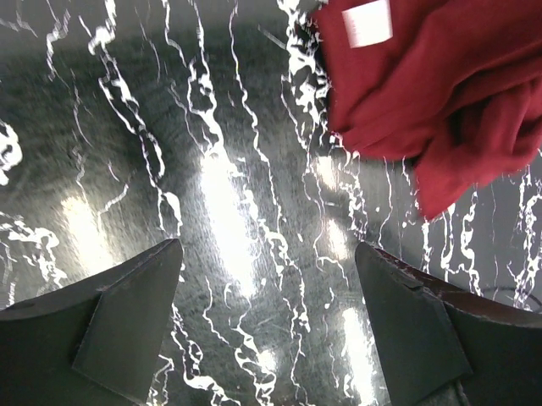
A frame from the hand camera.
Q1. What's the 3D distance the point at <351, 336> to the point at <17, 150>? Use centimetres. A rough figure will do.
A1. 39 cm

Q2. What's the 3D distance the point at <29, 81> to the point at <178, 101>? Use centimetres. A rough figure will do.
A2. 10 cm

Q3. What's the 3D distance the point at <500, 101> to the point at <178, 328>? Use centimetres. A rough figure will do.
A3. 38 cm

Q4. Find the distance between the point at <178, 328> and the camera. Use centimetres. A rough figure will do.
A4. 32 cm

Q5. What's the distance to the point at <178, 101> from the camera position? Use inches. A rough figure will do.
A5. 11 in

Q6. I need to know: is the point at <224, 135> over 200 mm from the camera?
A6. yep

